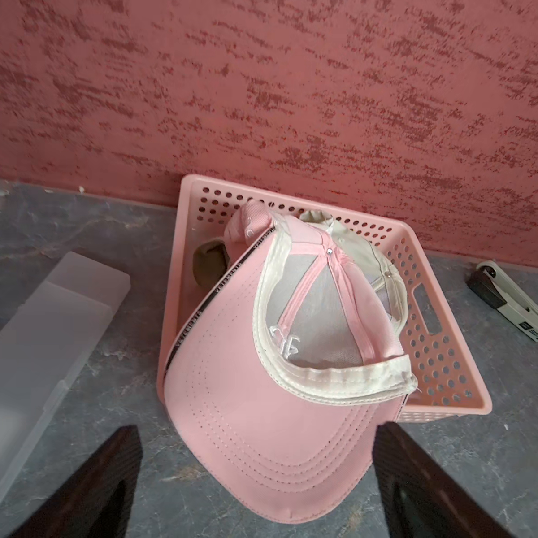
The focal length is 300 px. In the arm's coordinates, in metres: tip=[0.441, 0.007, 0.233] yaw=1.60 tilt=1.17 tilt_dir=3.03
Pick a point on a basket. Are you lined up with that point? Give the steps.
Basket: at (444, 372)
Where the gripper would land if it went straight down: (177, 496)
Gap right in the picture ≈ 0.292 m
Gap up in the picture ≈ 0.115 m
Picture right, in the arm's axes = (cos(yaw), sin(yaw)) = (cos(1.60), sin(1.60)) = (-0.029, 1.000)
Picture up, in the arm's axes = (-sin(yaw), cos(yaw)) = (-1.000, -0.029)
Move = gap right × picture right + gap up × picture up = 0.292 × (-0.029, 1.000) + 0.115 × (-1.000, -0.029) = (-0.123, 0.289) m
Goal = tip + move = (0.441, 0.007) + (-0.123, 0.289) = (0.318, 0.296) m
Distance to move = √((-0.123)² + 0.289²) = 0.314 m
Lined up (within 0.02 m)? 0.314 ≥ 0.02, so no
